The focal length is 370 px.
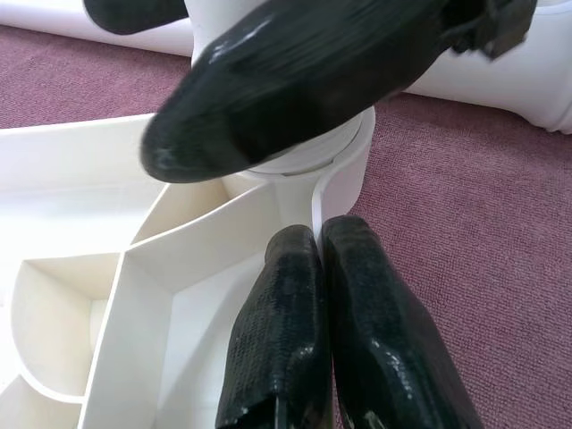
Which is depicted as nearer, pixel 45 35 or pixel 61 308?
pixel 61 308

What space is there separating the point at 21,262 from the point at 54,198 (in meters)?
0.079

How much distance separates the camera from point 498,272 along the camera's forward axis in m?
0.148

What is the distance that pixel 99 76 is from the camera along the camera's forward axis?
0.273 metres

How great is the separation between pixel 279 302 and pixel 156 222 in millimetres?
103

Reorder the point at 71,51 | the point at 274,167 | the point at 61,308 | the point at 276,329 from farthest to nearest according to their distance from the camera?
the point at 71,51, the point at 61,308, the point at 274,167, the point at 276,329

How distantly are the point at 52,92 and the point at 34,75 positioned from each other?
0.119 ft

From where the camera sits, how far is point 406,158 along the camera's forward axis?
0.187 metres

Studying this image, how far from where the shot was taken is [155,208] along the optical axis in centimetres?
14.9

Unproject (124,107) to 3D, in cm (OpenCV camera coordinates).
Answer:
(-11.2, -7.3, 24.7)

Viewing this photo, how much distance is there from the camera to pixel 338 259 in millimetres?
73

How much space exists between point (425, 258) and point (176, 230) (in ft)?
0.339

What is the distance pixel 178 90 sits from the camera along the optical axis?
7.3cm

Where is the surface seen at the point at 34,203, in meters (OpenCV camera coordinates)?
(-0.150, -0.006, 0.213)

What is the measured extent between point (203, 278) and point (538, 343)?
13.6cm

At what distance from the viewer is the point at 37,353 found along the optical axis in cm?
13.2

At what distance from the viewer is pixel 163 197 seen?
0.149m

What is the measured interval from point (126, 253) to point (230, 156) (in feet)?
0.275

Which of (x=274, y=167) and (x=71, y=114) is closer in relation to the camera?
(x=274, y=167)

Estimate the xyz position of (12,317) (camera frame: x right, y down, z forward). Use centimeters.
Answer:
(-10.2, 3.8, 13.3)

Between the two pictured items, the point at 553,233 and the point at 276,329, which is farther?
the point at 553,233

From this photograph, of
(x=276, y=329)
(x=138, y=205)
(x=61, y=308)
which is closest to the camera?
(x=276, y=329)

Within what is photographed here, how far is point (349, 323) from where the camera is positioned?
6.0 cm
